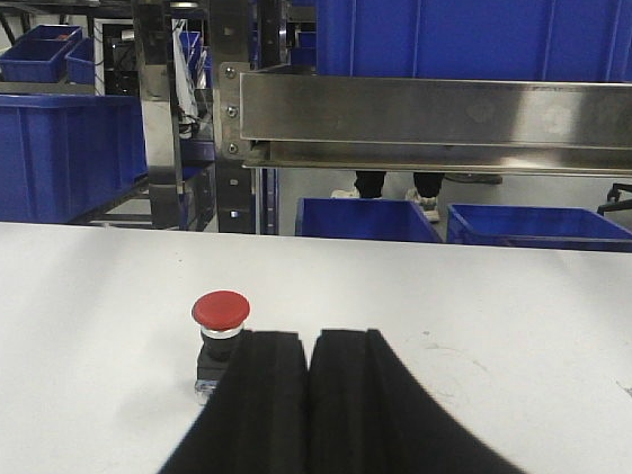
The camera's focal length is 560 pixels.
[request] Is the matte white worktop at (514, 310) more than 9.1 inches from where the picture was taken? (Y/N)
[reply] Y
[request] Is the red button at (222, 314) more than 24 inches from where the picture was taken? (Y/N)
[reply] N
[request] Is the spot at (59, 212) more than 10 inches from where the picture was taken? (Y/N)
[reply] Y
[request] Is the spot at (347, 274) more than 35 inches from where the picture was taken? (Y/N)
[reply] N
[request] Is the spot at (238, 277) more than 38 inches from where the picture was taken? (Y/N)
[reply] N
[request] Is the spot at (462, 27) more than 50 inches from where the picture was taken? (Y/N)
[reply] N
